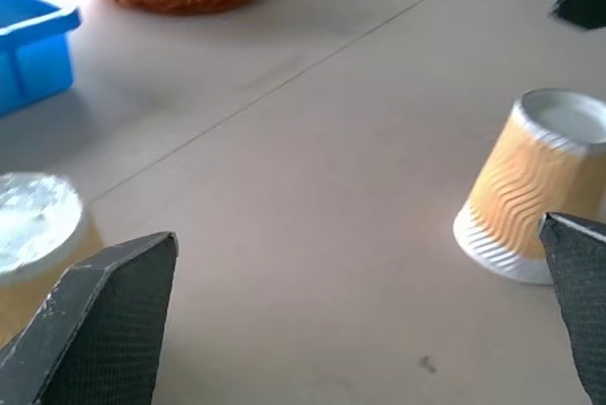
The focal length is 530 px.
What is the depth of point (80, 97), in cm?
39.7
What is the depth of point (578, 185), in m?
0.246
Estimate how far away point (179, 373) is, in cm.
22.9
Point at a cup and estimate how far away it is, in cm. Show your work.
Location: (552, 161)
Edge pixels: (497, 272), (587, 96)
Apparent size = sqrt((587 - 497)^2 + (272 - 96)^2) = 198 px
True size ≈ 10.1 cm
Depth = focal length * true size / apparent size = 530 * 10.1 / 198 = 27.0 cm
